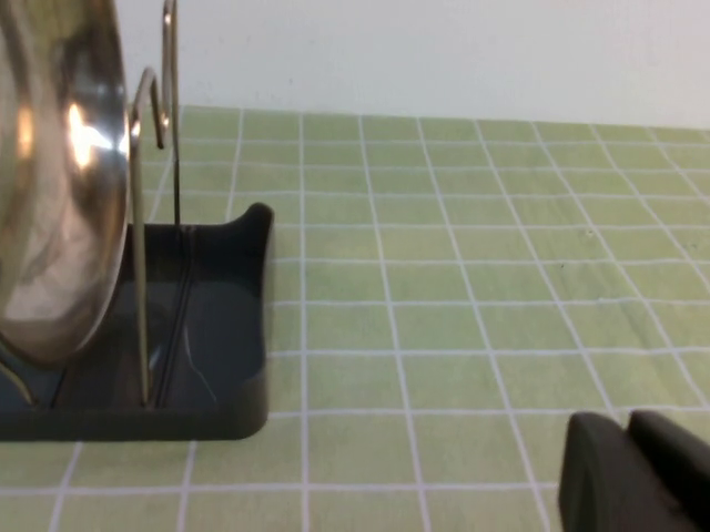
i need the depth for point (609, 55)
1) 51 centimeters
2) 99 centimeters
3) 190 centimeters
1
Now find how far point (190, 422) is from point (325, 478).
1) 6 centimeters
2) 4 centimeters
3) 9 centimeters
1
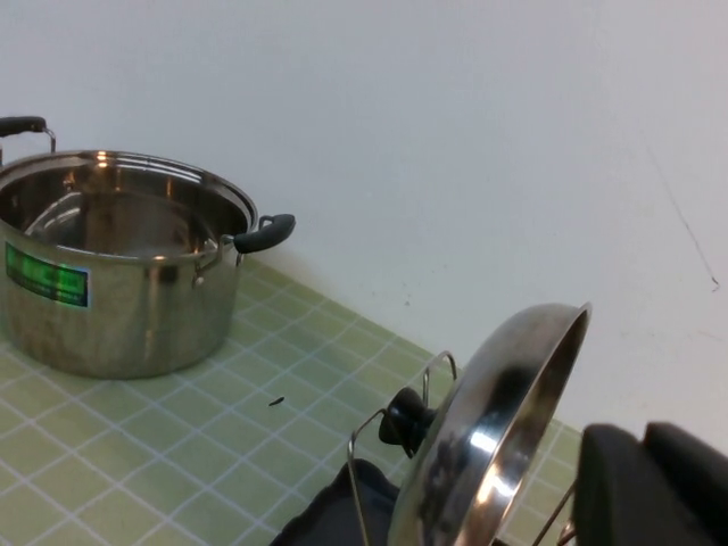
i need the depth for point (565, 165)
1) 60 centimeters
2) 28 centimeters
1
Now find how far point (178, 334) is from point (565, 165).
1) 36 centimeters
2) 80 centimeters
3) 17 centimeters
1
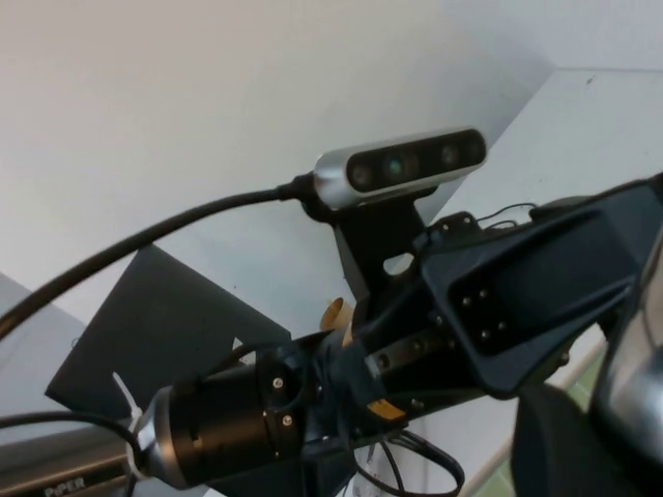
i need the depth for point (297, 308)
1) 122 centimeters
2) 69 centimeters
1
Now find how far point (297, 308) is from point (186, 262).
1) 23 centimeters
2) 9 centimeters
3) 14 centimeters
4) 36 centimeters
1
